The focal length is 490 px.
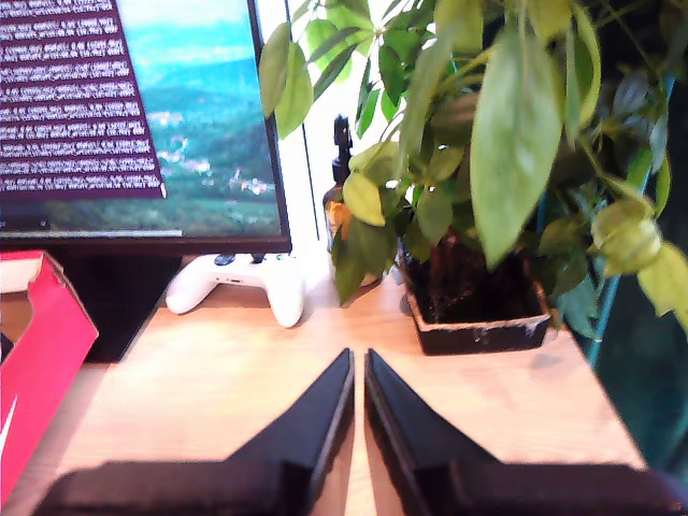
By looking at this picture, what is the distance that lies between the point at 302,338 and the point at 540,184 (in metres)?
0.366

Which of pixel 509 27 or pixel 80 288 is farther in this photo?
pixel 80 288

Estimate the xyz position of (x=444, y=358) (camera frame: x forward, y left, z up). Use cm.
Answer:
(46.9, -9.0, -9.7)

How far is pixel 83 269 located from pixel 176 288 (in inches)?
6.67

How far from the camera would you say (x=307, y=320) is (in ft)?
1.733

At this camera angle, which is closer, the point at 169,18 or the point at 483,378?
the point at 169,18

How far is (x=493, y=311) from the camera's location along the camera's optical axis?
498 millimetres

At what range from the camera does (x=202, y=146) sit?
0.398 m

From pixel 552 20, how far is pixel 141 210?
1.201 ft

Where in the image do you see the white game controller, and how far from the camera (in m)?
[242,280], 0.535 m

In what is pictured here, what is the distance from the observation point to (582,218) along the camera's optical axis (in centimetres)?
37.3

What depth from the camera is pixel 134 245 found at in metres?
0.453

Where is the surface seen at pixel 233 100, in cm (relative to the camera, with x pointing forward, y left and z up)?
(37.7, 8.9, 12.1)

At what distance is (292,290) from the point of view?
51.4 cm

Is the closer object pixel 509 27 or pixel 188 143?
pixel 509 27

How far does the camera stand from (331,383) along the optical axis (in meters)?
0.108

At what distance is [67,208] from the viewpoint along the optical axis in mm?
441

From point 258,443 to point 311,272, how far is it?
20.45 inches

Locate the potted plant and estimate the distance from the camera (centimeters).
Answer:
(473, 161), 16.5 centimeters
